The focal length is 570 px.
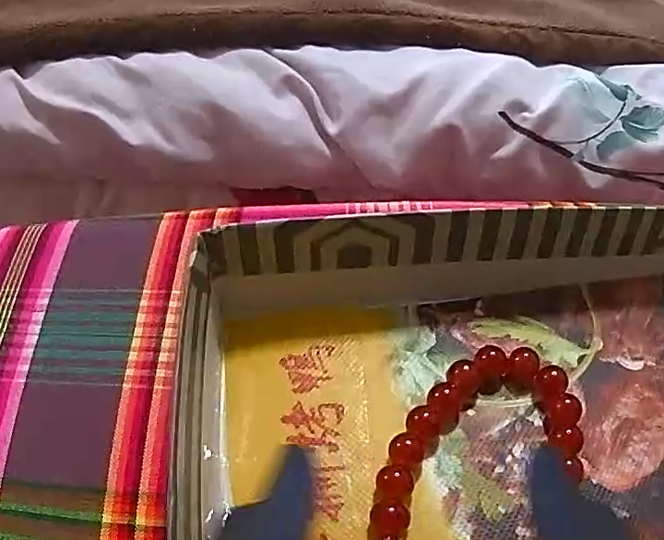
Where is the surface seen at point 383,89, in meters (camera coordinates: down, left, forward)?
(-0.121, -0.031, 0.364)

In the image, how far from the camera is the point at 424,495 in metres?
0.136

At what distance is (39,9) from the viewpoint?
402 millimetres

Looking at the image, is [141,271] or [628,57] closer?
[141,271]

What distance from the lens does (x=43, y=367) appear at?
0.549ft

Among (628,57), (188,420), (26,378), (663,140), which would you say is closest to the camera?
(188,420)

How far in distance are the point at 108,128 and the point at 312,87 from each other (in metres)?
0.143

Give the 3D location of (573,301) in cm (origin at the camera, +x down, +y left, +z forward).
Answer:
(1.0, -8.0, 17.7)

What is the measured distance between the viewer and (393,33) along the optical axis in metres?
0.403

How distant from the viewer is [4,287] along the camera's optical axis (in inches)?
7.48

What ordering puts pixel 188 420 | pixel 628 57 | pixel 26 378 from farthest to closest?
1. pixel 628 57
2. pixel 26 378
3. pixel 188 420

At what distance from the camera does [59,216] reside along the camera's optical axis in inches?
15.49

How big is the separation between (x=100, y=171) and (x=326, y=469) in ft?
1.008

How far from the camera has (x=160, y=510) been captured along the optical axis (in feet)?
0.453

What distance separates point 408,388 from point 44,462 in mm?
111

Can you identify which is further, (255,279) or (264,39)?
(264,39)

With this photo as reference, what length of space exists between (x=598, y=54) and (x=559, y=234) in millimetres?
333

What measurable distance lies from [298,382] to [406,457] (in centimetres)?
3.9

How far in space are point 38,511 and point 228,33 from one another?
355 mm

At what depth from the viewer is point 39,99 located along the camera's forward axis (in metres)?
0.353

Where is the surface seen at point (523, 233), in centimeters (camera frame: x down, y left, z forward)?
(-1.2, -5.8, 16.7)

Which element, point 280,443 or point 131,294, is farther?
point 131,294

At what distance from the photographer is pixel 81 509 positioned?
0.451 ft
